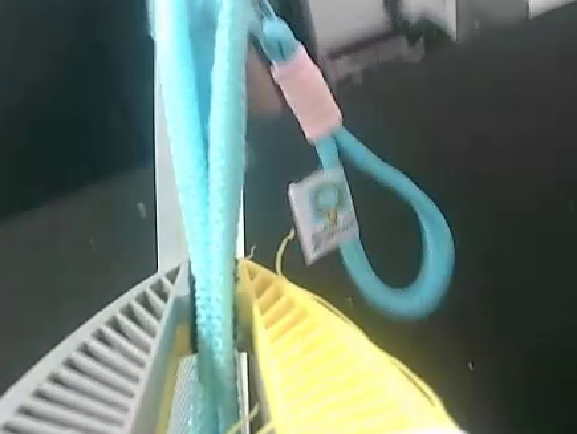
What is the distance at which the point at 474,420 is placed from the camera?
294mm

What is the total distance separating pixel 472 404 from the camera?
0.30 metres

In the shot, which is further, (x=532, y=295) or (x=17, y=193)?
(x=17, y=193)

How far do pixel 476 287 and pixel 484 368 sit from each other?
53 millimetres

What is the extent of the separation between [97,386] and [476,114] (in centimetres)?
43.7

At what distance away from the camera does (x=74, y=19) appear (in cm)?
58.7

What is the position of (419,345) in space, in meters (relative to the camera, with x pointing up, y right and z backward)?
(-0.069, 0.070, -0.332)

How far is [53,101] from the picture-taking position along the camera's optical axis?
630mm

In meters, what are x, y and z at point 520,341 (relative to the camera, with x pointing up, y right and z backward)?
(-0.063, 0.118, -0.318)

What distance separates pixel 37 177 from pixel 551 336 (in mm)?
561

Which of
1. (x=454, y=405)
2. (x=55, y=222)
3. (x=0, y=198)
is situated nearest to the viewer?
(x=454, y=405)

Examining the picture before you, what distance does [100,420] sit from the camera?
0.09 meters

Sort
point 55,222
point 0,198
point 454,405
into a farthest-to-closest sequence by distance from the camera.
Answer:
1. point 0,198
2. point 55,222
3. point 454,405

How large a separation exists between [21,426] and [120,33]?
0.58 meters

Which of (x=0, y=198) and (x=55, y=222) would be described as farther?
(x=0, y=198)

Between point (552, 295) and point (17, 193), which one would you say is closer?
point (552, 295)

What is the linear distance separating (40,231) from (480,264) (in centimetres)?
36.0

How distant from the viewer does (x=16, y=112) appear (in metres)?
0.63

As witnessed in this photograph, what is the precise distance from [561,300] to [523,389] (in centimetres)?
5.9

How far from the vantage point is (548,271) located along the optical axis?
34.7 centimetres

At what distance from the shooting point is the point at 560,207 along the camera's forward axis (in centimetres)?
38.1

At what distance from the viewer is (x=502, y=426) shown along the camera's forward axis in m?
0.29

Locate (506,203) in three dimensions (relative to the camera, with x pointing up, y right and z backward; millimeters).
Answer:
(9, 140, -395)
